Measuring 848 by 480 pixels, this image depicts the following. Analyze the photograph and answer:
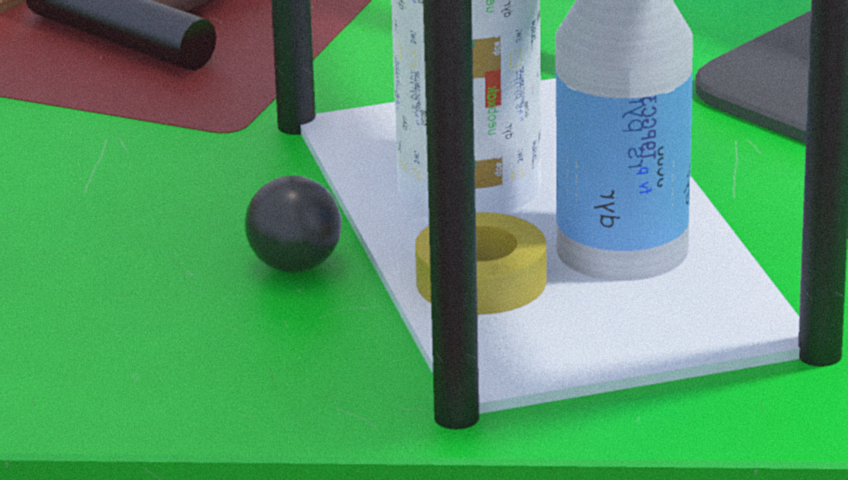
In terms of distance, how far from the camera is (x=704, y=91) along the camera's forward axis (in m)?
1.526

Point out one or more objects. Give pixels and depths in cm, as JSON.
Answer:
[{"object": "ball", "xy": [292, 224], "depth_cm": 136.9}]

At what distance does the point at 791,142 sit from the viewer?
149.3cm

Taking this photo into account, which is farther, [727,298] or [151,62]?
[151,62]

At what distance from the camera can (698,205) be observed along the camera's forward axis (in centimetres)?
143.0

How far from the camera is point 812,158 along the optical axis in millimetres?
1272

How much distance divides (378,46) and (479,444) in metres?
0.376

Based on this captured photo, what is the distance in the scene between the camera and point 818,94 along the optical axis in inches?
49.47

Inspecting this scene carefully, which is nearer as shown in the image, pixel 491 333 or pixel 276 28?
pixel 491 333

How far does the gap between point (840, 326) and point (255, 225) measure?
258 mm

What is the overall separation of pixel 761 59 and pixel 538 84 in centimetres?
17.4

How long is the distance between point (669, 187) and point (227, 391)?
21.1cm

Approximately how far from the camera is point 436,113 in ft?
3.976

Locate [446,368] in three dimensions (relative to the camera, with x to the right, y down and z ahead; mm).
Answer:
(9, 52, 1267)

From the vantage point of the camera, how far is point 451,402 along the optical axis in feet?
4.179

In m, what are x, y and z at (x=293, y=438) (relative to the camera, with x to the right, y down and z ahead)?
(-0.053, 0.080, 1.277)

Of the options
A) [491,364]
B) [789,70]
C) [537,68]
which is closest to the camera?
[491,364]

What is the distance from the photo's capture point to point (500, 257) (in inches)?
54.49
